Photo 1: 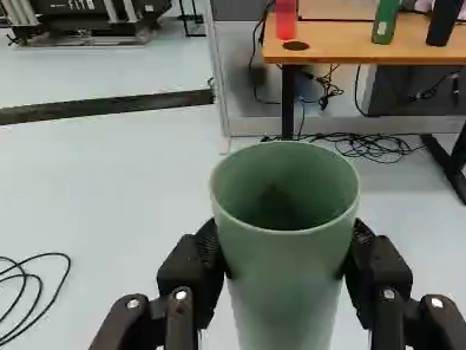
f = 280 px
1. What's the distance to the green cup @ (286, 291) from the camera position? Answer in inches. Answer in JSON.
{"result_in": 5.2}
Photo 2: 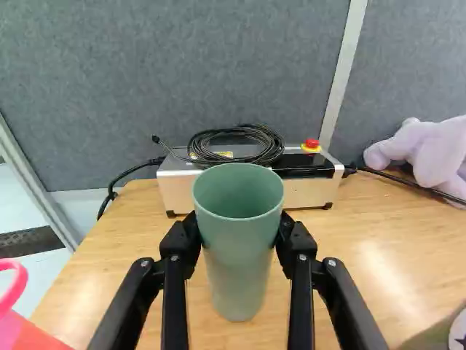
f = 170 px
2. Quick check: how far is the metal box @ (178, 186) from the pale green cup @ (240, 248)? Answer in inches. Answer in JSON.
{"result_in": 8.4}
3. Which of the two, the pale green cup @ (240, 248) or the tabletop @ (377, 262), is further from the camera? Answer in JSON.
{"result": "tabletop"}
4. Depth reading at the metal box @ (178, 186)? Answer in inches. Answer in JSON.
{"result_in": 12.0}
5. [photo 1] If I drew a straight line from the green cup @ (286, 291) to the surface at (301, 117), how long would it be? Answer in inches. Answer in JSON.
{"result_in": 60.4}
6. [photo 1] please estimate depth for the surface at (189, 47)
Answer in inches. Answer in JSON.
{"result_in": 121.2}
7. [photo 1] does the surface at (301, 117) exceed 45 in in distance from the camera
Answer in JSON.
{"result": true}
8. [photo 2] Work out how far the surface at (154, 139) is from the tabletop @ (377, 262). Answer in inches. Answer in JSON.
{"result_in": 19.9}
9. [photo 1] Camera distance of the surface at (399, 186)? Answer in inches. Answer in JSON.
{"result_in": 50.2}
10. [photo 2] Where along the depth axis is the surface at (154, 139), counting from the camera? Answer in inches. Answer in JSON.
{"result_in": 16.5}
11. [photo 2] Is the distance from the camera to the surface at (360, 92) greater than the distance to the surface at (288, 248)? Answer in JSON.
{"result": true}
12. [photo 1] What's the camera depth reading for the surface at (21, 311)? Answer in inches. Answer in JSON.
{"result_in": 42.4}
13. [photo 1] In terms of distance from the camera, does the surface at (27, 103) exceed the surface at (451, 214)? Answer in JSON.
{"result": true}
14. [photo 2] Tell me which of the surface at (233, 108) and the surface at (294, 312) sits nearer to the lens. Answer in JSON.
{"result": "surface at (294, 312)"}
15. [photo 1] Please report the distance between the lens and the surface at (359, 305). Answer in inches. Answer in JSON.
{"result_in": 5.1}
